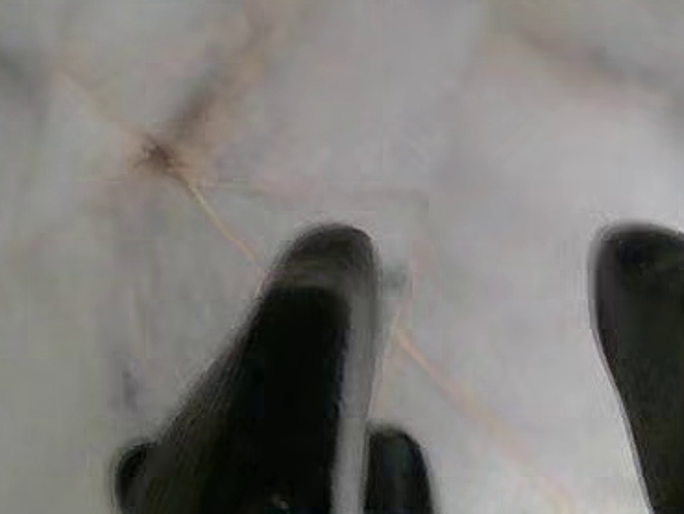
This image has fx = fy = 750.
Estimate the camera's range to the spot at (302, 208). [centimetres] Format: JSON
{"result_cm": 69.0}
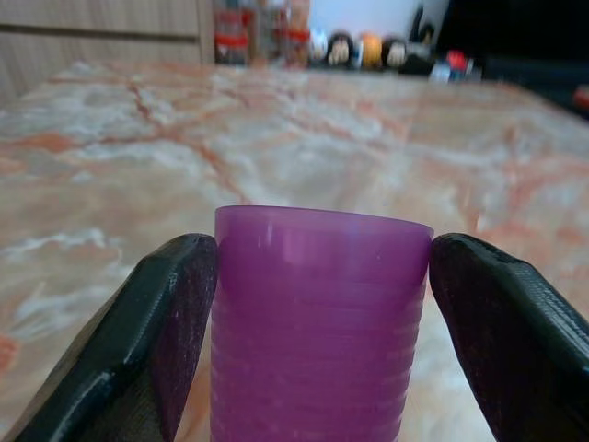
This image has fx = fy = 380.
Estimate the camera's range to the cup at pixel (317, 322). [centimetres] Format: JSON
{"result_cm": 9.0}
